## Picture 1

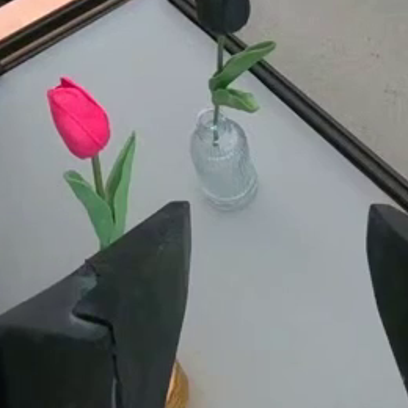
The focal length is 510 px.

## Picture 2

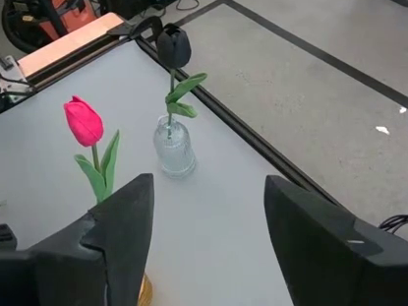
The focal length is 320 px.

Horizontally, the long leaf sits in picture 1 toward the left.
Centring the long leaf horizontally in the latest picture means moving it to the right.
